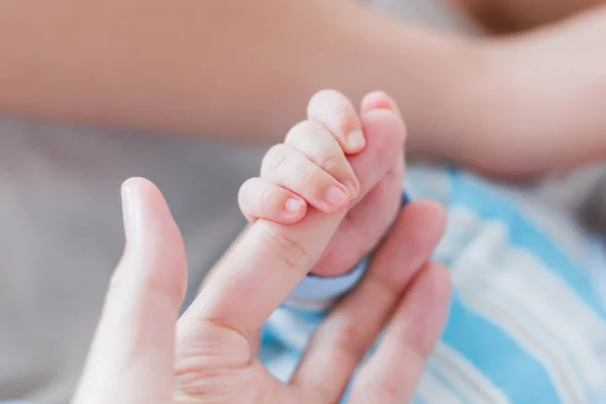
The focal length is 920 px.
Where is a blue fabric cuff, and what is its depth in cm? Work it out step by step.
Position in the image: (330, 283)
Opposite edges: (291, 303), (409, 200)
Apparent size = √((409 - 291)² + (303 - 200)²) = 157 px
Physical size ≈ 4.4 cm
Distance = focal length × physical size / apparent size = 920 × 4.4 / 157 = 25.8 cm
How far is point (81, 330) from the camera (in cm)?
26.8
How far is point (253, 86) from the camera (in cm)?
28.8
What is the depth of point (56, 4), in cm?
25.1
